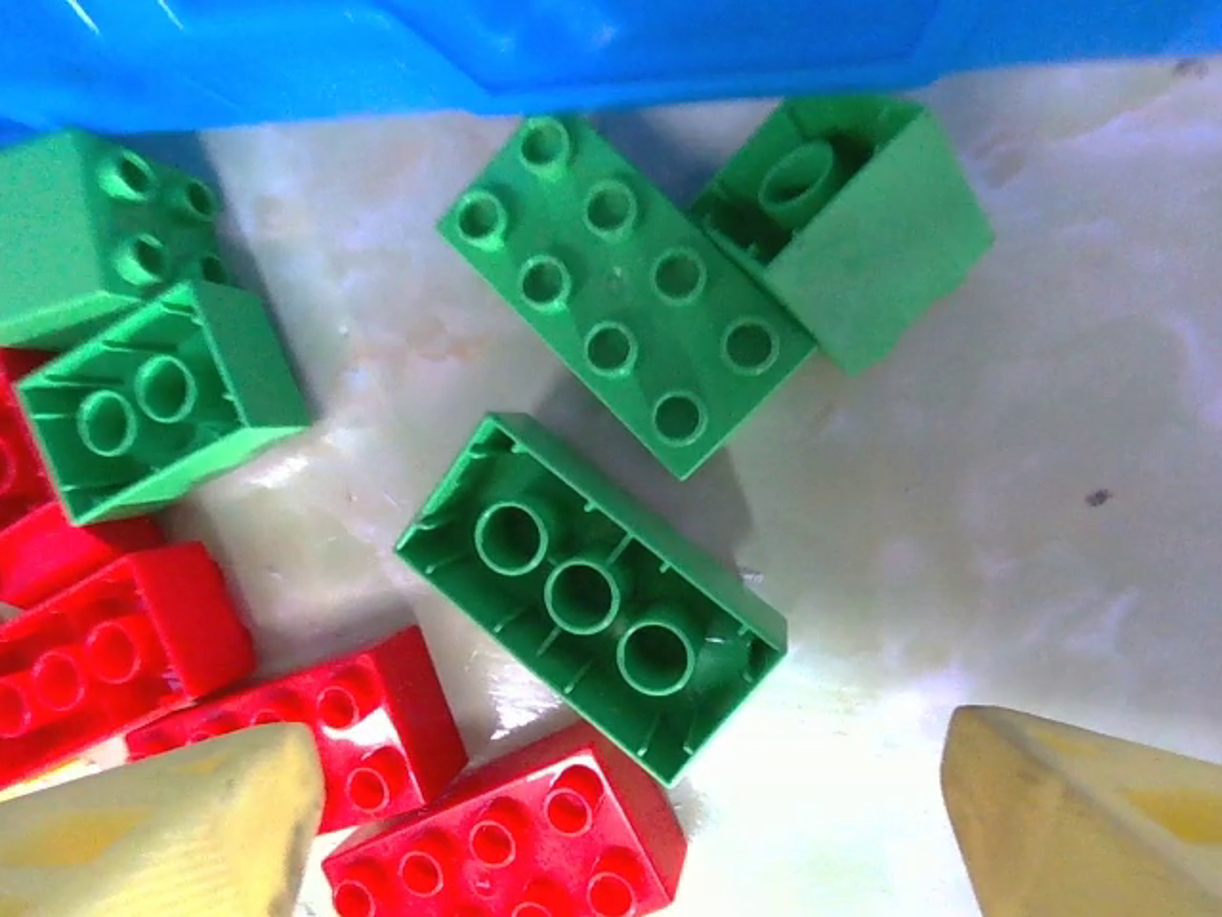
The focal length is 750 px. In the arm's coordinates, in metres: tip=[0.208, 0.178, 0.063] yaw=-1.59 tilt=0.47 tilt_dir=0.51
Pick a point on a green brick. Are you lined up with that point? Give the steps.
Green brick: pixel (646, 635)
Spot straight below the gripper: (674, 676)
Error right in the image: about -0.007 m
Error up in the image: about 0.004 m
Image right, in the arm's axes = (cos(yaw), sin(yaw)) = (cos(-1.59), sin(-1.59)) = (-0.019, -1.000)
Image up, in the arm's axes = (-sin(yaw), cos(yaw)) = (1.000, -0.019)
Move = error right * image right + error up * image up = -0.007 * (-0.019, -1.000) + 0.004 * (1.000, -0.019) = (0.004, 0.007) m
New position = tip + move = (0.208, 0.178) + (0.004, 0.007) = (0.212, 0.185) m
Length of the move = sqrt(0.004^2 + 0.007^2) = 0.008 m
Lined up (within 0.02 m)? 0.008 < 0.02, so yes
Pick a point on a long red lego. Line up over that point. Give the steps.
Long red lego: pixel (558, 830)
Spot straight below the gripper: (674, 676)
Error right in the image: about -0.021 m
Error up in the image: about -0.029 m
Image right, in the arm's axes = (cos(yaw), sin(yaw)) = (cos(-1.59), sin(-1.59)) = (-0.019, -1.000)
Image up, in the arm's axes = (-sin(yaw), cos(yaw)) = (1.000, -0.019)
Move = error right * image right + error up * image up = -0.021 * (-0.019, -1.000) + (-0.029) * (1.000, -0.019) = (-0.029, 0.022) m
New position = tip + move = (0.208, 0.178) + (-0.029, 0.022) = (0.179, 0.200) m
Length of the move = sqrt((-0.029)^2 + 0.022^2) = 0.036 m
Already lined up (within 0.02 m)? 0.036 >= 0.02, so no
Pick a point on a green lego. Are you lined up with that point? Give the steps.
Green lego: pixel (167, 400)
Spot straight below the gripper: (674, 676)
Error right in the image: about -0.102 m
Error up in the image: about 0.049 m
Image right, in the arm's axes = (cos(yaw), sin(yaw)) = (cos(-1.59), sin(-1.59)) = (-0.019, -1.000)
Image up, in the arm's axes = (-sin(yaw), cos(yaw)) = (1.000, -0.019)
Move = error right * image right + error up * image up = -0.102 * (-0.019, -1.000) + 0.049 * (1.000, -0.019) = (0.051, 0.101) m
New position = tip + move = (0.208, 0.178) + (0.051, 0.101) = (0.259, 0.279) m
Length of the move = sqrt(0.051^2 + 0.101^2) = 0.113 m
Lined up (within 0.02 m)? 0.113 >= 0.02, so no
